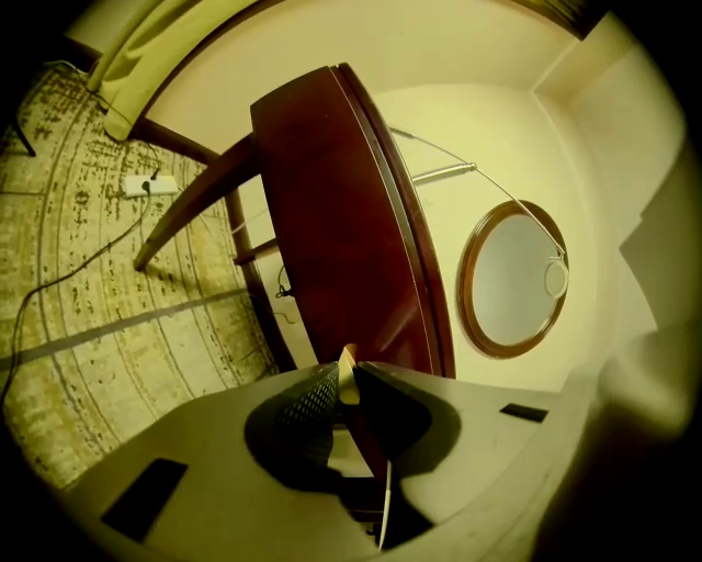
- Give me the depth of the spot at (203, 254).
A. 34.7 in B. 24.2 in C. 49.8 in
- B
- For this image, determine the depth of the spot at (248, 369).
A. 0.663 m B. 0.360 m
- A
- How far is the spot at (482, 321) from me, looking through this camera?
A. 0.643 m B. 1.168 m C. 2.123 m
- A
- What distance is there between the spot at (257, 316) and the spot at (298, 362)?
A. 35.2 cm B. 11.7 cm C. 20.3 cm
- A
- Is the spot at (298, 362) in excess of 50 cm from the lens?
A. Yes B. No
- A
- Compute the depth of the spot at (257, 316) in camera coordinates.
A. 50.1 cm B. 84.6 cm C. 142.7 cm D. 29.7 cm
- B
